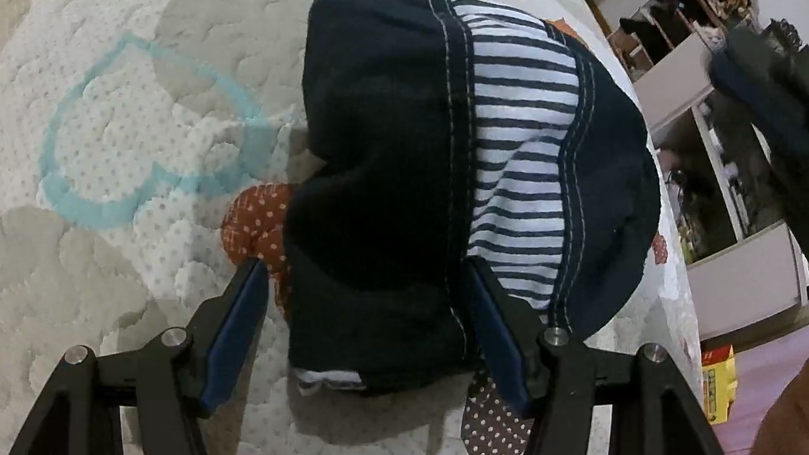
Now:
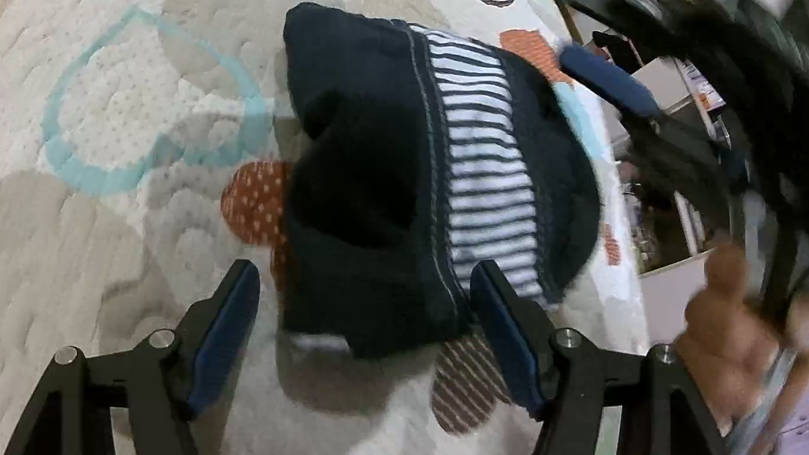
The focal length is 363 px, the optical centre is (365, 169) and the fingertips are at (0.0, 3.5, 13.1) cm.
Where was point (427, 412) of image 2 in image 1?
[457, 444]
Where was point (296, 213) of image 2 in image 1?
[302, 238]
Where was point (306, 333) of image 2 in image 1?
[314, 371]
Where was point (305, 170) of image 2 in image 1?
[311, 189]
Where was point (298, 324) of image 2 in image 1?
[305, 362]
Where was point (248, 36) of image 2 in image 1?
[246, 51]
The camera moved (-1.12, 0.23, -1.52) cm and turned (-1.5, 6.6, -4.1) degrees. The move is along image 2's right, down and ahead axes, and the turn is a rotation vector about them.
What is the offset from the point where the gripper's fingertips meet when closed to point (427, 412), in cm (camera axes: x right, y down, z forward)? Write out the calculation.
Same point in image 1: (457, 444)
Lens distortion: too large to triangulate
Depth ≈ 13.0 cm
Right of the camera ≈ 2.7 cm
Down from the camera ≈ 10.6 cm
Offset = (right, down, depth) − fingertips = (2.7, 10.6, 13.0) − (0.0, 3.5, 13.1) = (2.7, 7.1, -0.1) cm
Between the fingers? no
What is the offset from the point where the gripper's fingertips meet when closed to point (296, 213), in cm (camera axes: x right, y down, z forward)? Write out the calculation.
Same point in image 1: (302, 238)
Lens distortion: small
Without the rotation = (302, 238) rotated by (1.5, -6.6, 4.1) degrees = (254, 224)
Shift in x = 254 − 296 = -42 px
Pixels from centre = 254 − 365 = -111 px
Depth = (focal length × move right − pixels from centre × move ahead) ÷ shift = (363 × (-1.12) − (-111) × (-1.52)) ÷ (-42) = (-406.56 − 168.72) ÷ (-42) = -575.28 ÷ (-42) = 13.7 cm
Right of the camera = (x − centre x) × depth ÷ focal length = (296 − 365) × 13.7 ÷ 363 = -2.6 cm
Down from the camera = (y − centre y) × depth ÷ focal length = (213 − 169) × 13.7 ÷ 363 = 1.7 cm
Offset = (right, down, depth) − fingertips = (-2.6, 1.7, 13.7) − (0.0, 3.5, 13.1) = (-2.6, -1.8, 0.6) cm
Between the fingers? maybe
